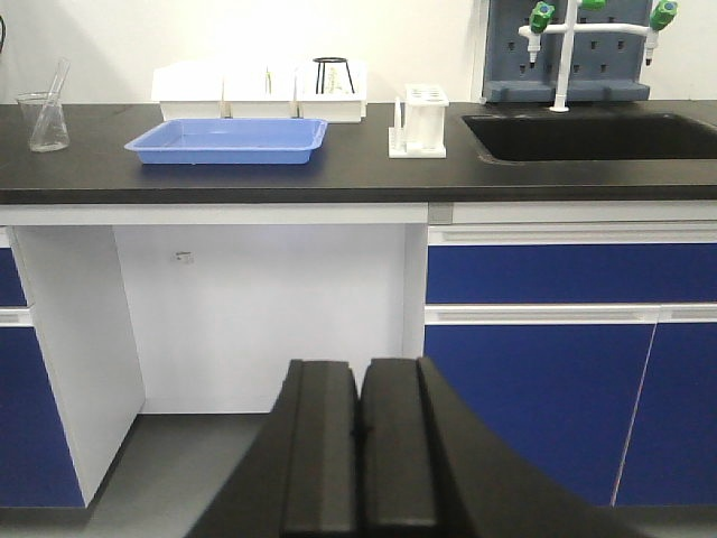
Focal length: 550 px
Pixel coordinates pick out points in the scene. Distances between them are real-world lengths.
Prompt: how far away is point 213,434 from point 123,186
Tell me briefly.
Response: As the crow flies, point 123,186 to point 213,434 is 2.6 feet.

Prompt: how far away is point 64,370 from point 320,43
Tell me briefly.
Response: As the crow flies, point 320,43 to point 64,370 is 3.2 feet.

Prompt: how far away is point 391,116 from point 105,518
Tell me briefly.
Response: As the crow flies, point 105,518 to point 391,116 is 3.6 feet.

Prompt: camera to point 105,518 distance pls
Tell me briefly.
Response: The range from the camera to point 105,518 is 3.9 feet.

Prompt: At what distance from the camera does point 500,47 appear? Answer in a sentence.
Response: Relative to the camera, point 500,47 sits at a depth of 4.7 feet.

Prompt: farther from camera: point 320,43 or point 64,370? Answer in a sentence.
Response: Given point 320,43 and point 64,370, the farther one from the lens is point 320,43.

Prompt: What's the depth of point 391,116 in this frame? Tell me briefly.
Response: In camera coordinates, point 391,116 has a depth of 4.3 feet.

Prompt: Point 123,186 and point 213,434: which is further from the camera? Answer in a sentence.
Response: Checking point 123,186 against point 213,434, the farther from the camera turns out to be point 213,434.

